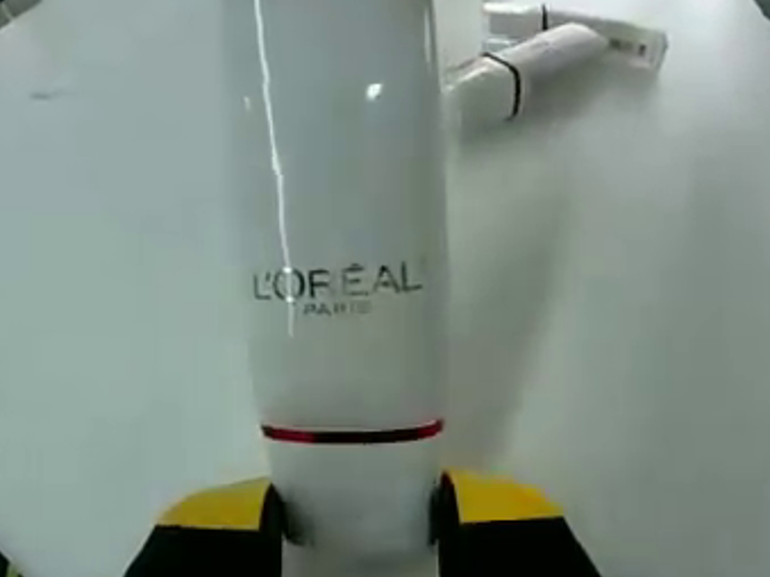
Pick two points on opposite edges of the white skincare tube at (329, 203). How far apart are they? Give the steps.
True size: about 3.9 cm
Opposite edges: (239, 209), (443, 197)
Size in the image = sqrt((443 - 239)^2 + (209 - 197)^2) = 204 px
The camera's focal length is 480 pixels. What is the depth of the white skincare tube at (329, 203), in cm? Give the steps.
Distance from the camera = focal length * true size / size in the image = 480 * 3.9 / 204 = 9.2 cm
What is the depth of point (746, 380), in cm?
12.0
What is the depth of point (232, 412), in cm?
14.4
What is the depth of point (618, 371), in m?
0.134
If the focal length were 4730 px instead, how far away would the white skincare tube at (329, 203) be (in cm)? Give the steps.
Distance from the camera = focal length * true size / size in the image = 4730 * 3.9 / 204 = 90.4 cm
